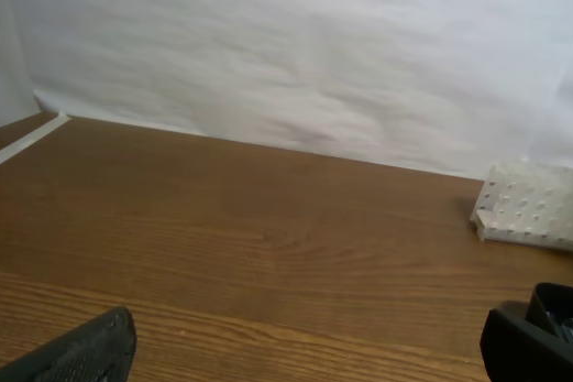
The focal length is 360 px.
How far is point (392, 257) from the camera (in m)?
0.41
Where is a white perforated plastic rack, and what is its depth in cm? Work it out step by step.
Location: (561, 208)
Edge pixels: (559, 248), (570, 168)
Size in pixels = sqrt((570 - 559)**2 + (248 - 168)**2) = 81 px
True size ~ 10.1 cm
Depth = focal length * true size / size in pixels = 360 * 10.1 / 81 = 44.9 cm
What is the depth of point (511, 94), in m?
0.55
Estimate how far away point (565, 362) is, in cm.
6.7
